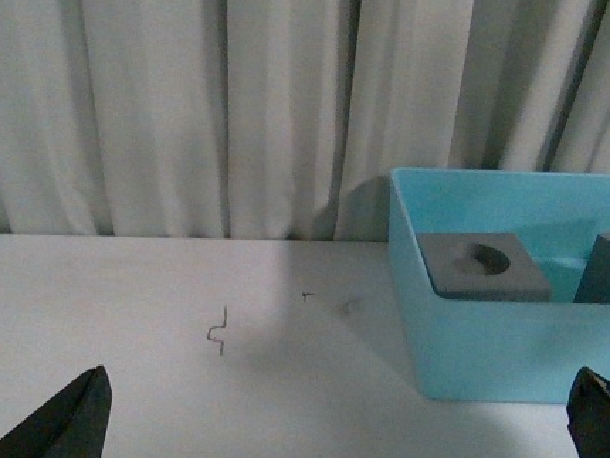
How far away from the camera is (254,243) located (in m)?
0.648

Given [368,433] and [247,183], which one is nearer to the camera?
[368,433]

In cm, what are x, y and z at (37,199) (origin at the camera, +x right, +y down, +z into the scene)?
(-29.4, -3.3, 60.9)

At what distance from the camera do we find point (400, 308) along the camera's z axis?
1.769 feet

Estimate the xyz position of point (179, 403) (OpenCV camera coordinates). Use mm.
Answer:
(-98, 137, 433)

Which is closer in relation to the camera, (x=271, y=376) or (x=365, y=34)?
(x=271, y=376)

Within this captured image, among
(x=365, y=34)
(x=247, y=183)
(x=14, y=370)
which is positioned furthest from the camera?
(x=247, y=183)

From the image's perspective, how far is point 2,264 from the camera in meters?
0.588

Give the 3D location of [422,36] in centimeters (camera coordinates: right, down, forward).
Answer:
(10.5, -17.3, 52.3)

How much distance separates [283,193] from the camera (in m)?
0.622

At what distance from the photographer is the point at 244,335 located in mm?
508

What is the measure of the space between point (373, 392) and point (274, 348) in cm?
9.6

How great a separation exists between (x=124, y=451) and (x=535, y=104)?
1.610 ft

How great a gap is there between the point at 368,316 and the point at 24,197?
0.391 m

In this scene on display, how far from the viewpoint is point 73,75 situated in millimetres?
547

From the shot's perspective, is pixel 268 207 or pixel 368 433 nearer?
pixel 368 433

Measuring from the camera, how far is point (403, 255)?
0.512 metres

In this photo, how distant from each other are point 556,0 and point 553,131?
137 mm

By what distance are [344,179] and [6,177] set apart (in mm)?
361

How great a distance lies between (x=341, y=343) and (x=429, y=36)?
288mm

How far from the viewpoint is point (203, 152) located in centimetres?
59.3

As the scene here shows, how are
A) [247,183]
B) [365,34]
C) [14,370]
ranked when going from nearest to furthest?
[14,370] < [365,34] < [247,183]

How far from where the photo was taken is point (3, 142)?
1.857 feet
